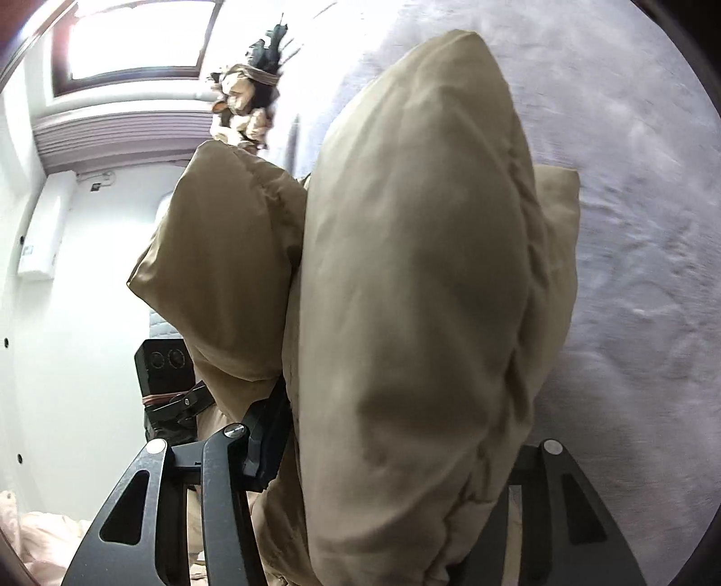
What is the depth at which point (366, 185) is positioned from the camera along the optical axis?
6.3 centimetres

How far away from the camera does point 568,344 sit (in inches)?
4.67

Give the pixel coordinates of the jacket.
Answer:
(415, 293)

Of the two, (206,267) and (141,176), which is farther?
(141,176)

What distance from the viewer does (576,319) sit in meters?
0.12

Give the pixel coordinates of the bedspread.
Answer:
(631, 225)

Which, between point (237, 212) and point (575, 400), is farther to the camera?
point (575, 400)

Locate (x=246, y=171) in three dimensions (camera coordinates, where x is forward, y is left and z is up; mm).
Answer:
(86, 39, 49)

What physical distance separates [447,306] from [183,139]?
7.424ft

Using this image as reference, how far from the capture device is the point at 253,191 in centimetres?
8.7

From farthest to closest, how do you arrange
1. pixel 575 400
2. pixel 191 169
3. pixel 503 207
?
pixel 575 400
pixel 191 169
pixel 503 207

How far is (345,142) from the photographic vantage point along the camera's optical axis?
7.1 centimetres

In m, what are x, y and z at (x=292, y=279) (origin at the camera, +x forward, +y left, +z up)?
(0.097, 0.022, 0.011)

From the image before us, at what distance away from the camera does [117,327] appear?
1258 mm

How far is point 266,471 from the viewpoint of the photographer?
70mm

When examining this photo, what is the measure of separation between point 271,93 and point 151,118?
125.7 centimetres

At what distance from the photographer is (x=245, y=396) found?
107 mm

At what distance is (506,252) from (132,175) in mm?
2469

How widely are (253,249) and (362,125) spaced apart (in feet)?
0.17
